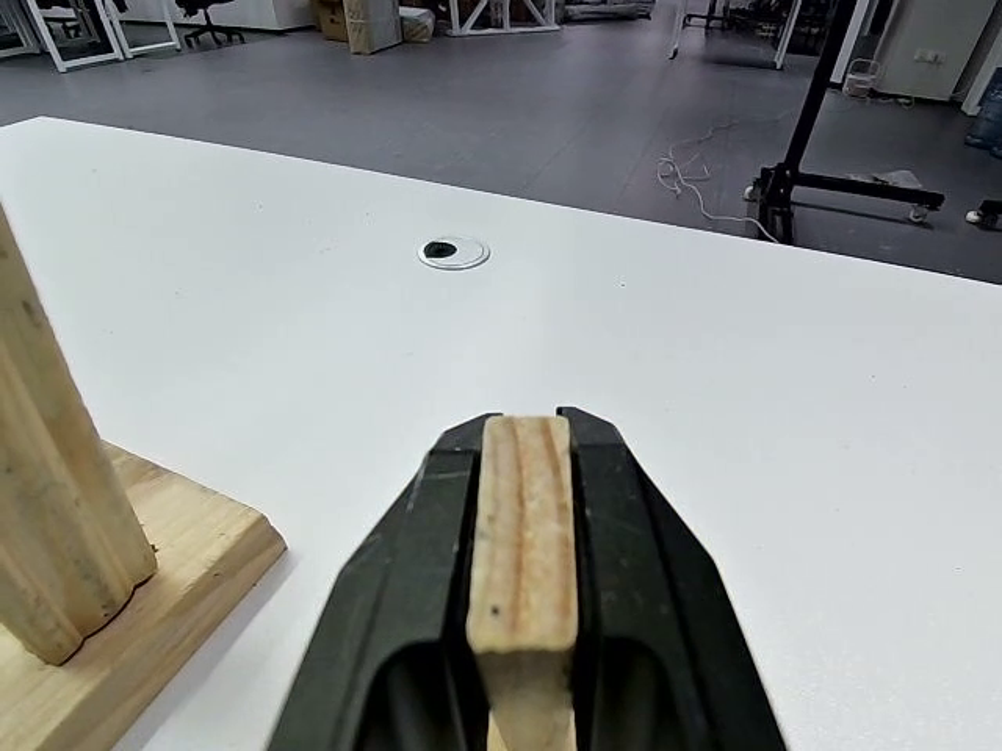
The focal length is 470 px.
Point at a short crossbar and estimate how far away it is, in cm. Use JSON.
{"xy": [526, 532], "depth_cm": 6.4}
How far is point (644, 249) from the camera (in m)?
0.358
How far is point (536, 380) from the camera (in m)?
0.260
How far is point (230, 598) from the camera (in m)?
0.169
